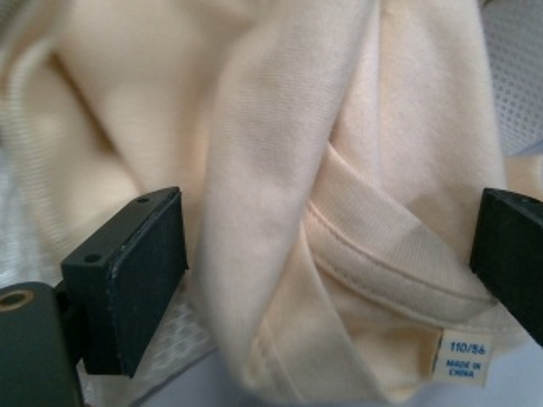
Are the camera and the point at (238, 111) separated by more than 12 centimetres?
Nope
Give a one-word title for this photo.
Clothing
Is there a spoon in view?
No, there is no spoon in view.
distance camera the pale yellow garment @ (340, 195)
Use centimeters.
8.5 centimetres
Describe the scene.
A crumpled, pale peach-coloured piece of fabric with stitched seams lies between two black gripper jaws. A small white tag with blue printing sticks out near the bottom right. White, textured mesh-like material is visible around the fabric.
